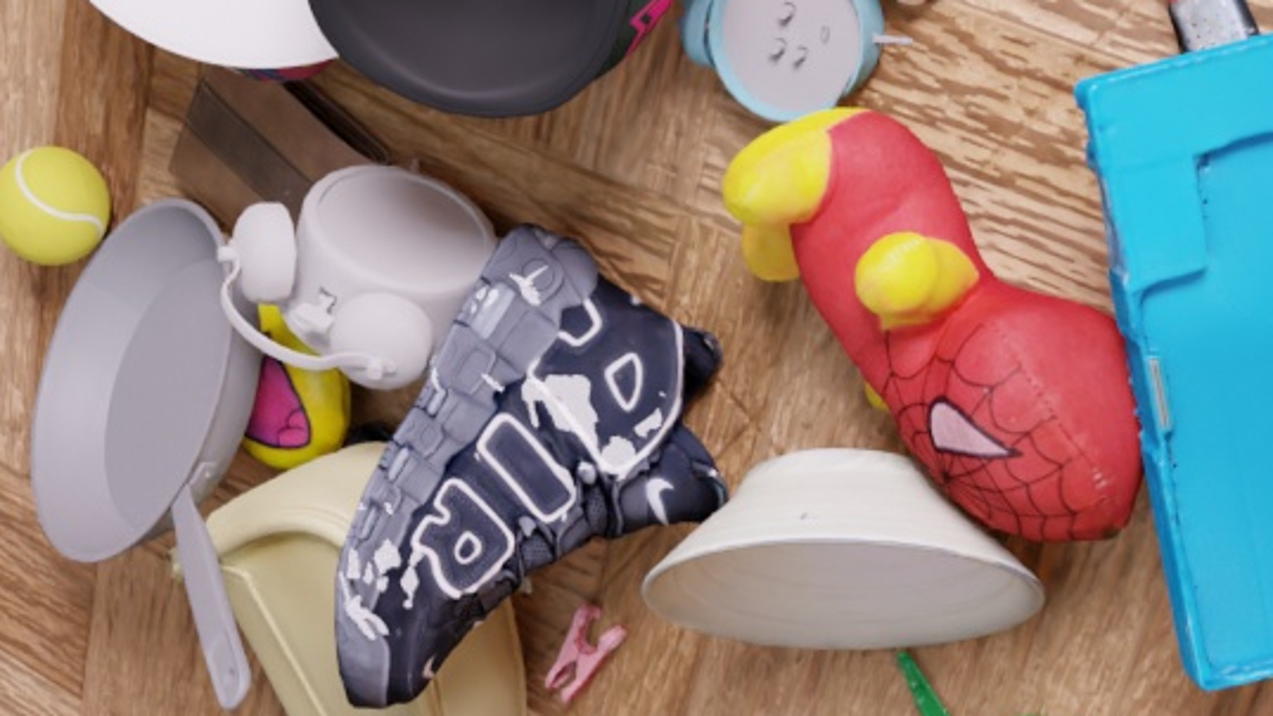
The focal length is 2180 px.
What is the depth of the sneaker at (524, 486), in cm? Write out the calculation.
Edges: (613, 281), (355, 707)
True span across the view ≈ 23.0 cm
Span in the image = √((613 - 355)² + (707 - 281)²) = 498 px
Distance from the camera = focal length × true span / span in the image = 2180 × 23.0 / 498 = 100.7 cm
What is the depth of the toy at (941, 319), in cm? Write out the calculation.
Edges: (780, 125), (1123, 528)
True span across the view ≈ 22.1 cm
Span in the image = √((1123 - 780)² + (528 - 125)²) = 529 px
Distance from the camera = focal length × true span / span in the image = 2180 × 22.1 / 529 = 91.1 cm
